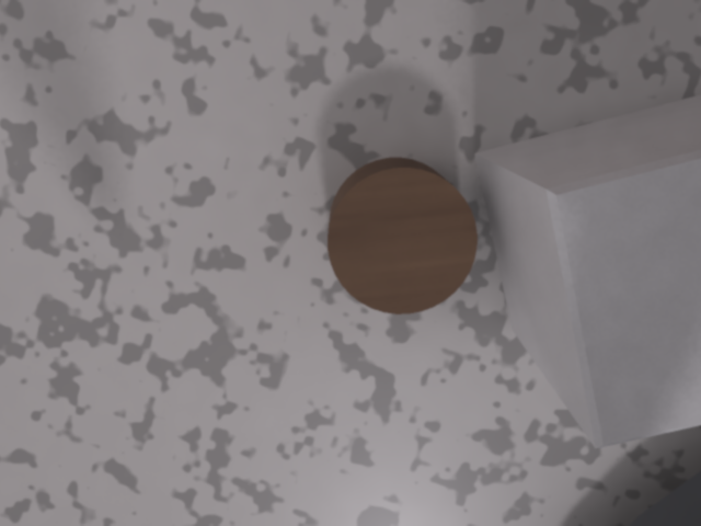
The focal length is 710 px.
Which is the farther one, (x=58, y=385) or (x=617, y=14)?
(x=58, y=385)

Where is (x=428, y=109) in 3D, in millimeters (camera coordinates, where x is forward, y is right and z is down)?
(200, 22, -43)

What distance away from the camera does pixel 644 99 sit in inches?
7.90

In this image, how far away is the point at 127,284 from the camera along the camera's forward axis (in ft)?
0.694

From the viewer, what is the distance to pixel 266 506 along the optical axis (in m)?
0.230

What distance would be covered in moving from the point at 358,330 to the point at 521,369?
0.169 ft

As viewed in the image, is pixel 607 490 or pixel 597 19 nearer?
pixel 597 19

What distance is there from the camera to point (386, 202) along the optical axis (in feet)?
0.588

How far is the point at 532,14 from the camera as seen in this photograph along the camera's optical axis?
195 mm

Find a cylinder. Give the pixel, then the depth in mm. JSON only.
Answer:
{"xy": [400, 236], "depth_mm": 181}

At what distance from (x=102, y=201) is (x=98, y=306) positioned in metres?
0.032

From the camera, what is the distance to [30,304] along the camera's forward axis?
8.37 inches

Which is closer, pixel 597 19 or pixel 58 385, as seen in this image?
pixel 597 19

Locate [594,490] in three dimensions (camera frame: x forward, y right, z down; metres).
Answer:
(0.230, 0.078, 0.073)

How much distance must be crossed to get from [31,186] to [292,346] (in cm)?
9.0

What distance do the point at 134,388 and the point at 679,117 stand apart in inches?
6.68

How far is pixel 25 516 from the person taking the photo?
0.754 ft

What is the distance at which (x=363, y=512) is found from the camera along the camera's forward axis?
0.231 m
